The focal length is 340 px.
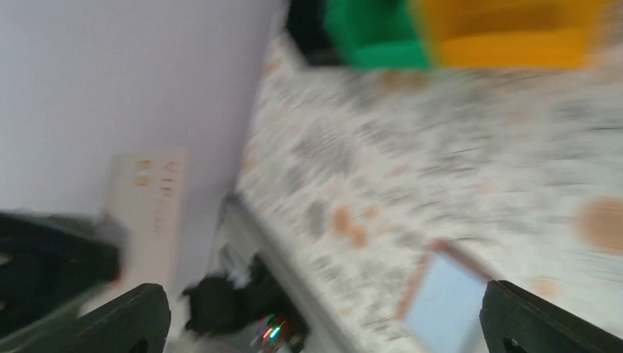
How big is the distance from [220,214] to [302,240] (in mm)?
349

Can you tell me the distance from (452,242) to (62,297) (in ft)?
0.988

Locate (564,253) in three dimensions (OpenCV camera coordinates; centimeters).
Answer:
(19.0, 5.8, 24.7)

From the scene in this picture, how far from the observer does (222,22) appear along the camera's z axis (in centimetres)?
64.4

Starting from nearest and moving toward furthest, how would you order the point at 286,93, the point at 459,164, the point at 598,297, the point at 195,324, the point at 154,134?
the point at 598,297
the point at 459,164
the point at 195,324
the point at 286,93
the point at 154,134

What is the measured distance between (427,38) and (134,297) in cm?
29.8

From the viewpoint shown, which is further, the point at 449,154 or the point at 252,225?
the point at 252,225

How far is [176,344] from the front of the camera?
90.5 cm

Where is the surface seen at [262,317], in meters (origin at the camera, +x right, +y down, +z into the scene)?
(-0.078, 0.226, 0.542)

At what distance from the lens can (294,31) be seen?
1.529 feet

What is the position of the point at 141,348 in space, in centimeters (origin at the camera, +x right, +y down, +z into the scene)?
(-4.3, 4.3, 8.6)

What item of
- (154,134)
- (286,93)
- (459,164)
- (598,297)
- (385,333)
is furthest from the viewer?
(154,134)

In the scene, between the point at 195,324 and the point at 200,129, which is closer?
the point at 195,324

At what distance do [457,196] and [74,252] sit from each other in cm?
30.0

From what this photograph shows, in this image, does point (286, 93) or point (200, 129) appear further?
point (200, 129)

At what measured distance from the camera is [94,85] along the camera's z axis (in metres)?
0.587

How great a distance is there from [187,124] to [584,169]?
0.645 metres

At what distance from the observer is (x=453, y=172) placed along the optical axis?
0.327 metres

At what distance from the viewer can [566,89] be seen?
25.2 centimetres

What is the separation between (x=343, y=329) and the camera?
44.6 centimetres

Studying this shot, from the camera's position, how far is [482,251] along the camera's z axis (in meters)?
0.299

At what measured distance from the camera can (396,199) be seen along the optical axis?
0.384 meters

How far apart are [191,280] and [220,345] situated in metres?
0.176
